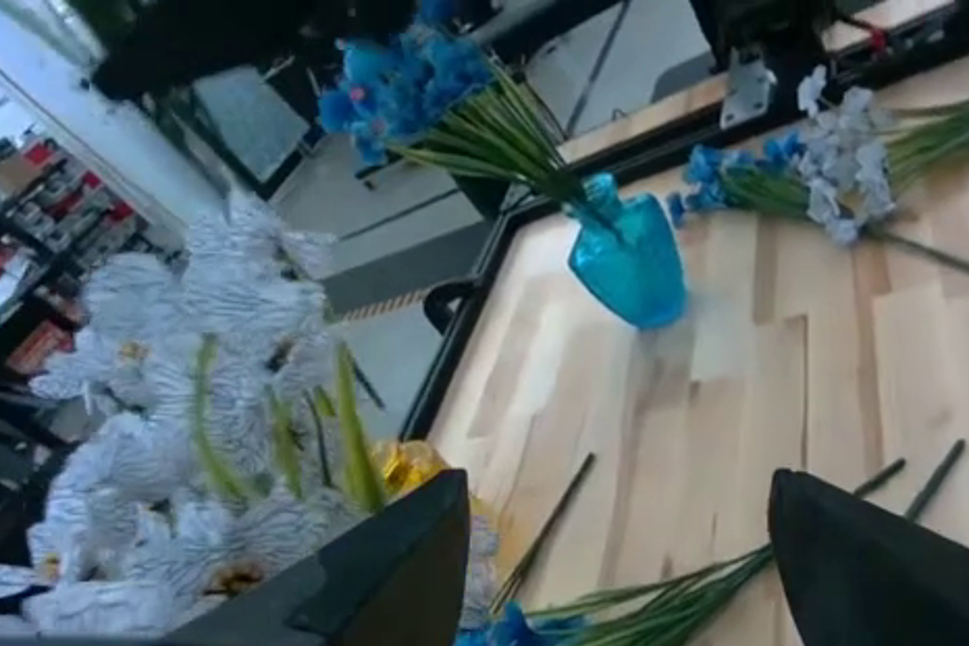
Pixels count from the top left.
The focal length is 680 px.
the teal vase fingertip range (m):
0.434
